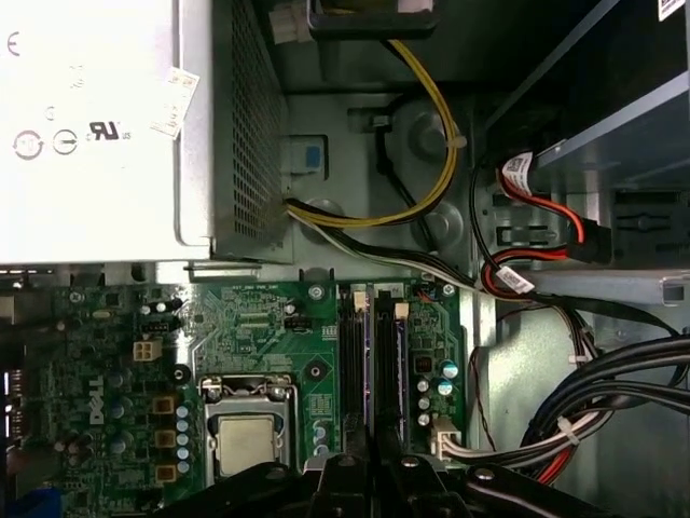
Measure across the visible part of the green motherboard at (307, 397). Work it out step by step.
Physical size ~ 24.1 cm
Edges: (24, 403), (463, 394)
Size in pixels = sqrt((463 - 24)**2 + (403 - 394)**2) = 439 px
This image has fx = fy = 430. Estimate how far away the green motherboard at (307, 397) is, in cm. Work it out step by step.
Distance = focal length * physical size / size in pixels = 430 * 24.1 / 439 = 23.6 cm
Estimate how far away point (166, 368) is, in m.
0.23
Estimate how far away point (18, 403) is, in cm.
23.1
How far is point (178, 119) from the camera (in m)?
0.09
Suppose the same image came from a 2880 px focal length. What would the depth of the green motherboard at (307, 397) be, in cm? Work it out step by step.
Distance = focal length * physical size / size in pixels = 2880 * 24.1 / 439 = 158.1 cm
